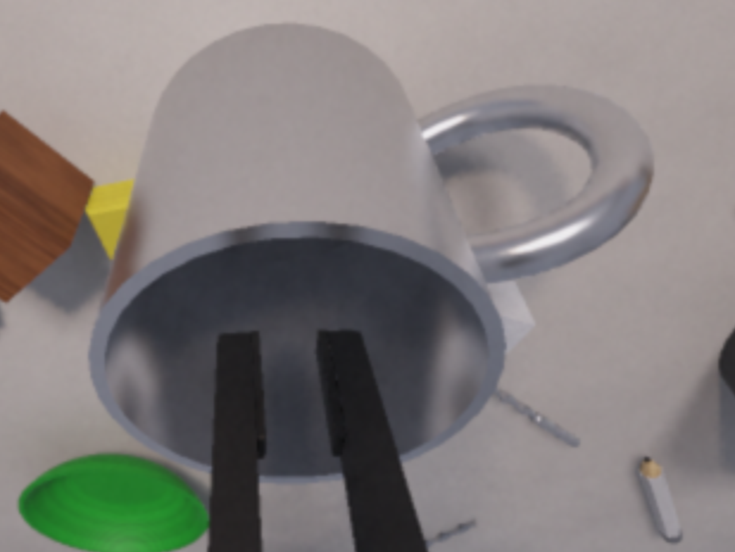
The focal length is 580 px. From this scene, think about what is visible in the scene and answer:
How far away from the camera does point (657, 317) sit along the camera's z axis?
0.245 metres

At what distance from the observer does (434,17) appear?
15.3cm

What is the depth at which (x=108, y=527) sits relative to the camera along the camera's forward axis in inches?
11.54

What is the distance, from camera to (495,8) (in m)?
0.155

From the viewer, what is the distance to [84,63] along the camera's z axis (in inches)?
5.57
